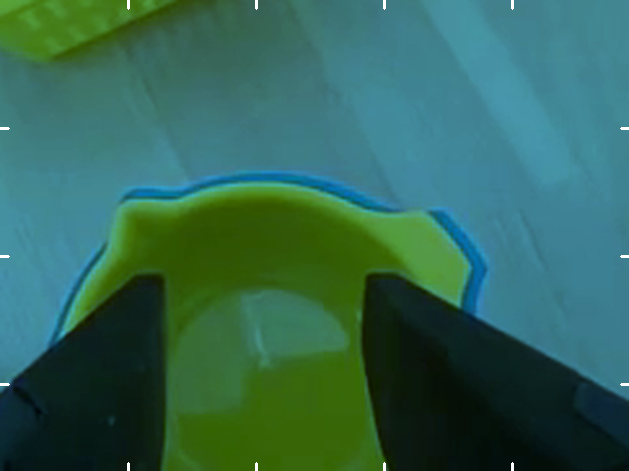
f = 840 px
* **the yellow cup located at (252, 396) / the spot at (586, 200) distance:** 9.9 centimetres
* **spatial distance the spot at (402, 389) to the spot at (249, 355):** 11.7 centimetres
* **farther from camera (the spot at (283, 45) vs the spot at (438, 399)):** the spot at (283, 45)
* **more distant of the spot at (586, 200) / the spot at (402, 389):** the spot at (586, 200)
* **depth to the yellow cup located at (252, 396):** 20.6 centimetres
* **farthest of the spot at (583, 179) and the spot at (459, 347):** the spot at (583, 179)
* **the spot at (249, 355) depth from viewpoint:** 20.9 centimetres
